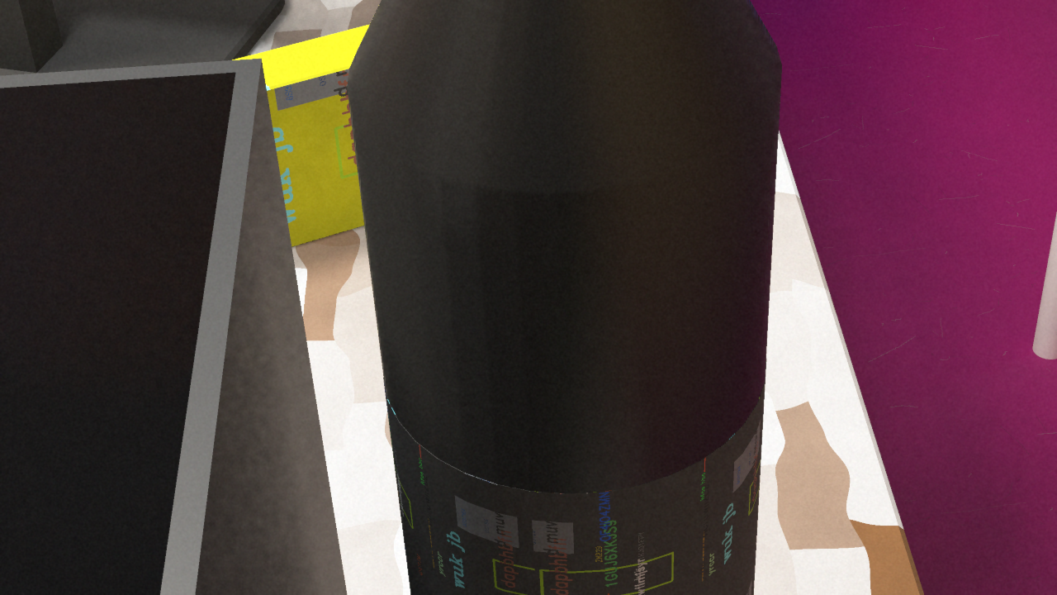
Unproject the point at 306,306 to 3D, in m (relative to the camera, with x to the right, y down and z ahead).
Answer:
(-0.085, 0.003, 0.671)

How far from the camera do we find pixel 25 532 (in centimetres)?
46.3

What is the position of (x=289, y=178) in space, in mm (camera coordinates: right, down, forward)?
(-94, -47, 681)

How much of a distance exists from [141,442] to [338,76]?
252mm

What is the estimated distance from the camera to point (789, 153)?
1.90 meters

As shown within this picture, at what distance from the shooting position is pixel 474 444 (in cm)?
36.6

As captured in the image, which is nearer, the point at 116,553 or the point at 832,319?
the point at 116,553

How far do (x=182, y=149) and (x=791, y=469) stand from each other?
0.28 m

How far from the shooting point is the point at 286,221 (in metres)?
0.41

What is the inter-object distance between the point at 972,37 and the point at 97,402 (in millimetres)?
1784

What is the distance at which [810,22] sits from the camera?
2112 mm

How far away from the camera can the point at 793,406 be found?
2.015ft

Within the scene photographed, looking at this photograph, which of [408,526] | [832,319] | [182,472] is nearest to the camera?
[182,472]

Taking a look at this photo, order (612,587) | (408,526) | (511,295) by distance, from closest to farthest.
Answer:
(511,295), (612,587), (408,526)

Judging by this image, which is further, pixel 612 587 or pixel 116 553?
pixel 116 553

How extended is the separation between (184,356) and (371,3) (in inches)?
17.98

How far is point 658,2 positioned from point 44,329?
0.18m

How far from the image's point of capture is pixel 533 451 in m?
0.36

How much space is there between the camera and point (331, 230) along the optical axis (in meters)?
0.70

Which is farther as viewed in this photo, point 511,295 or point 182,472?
point 511,295

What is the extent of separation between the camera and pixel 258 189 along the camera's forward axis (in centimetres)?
36.4

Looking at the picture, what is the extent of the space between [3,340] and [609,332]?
6.48 inches

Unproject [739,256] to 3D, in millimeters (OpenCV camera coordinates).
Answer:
(42, -8, 348)
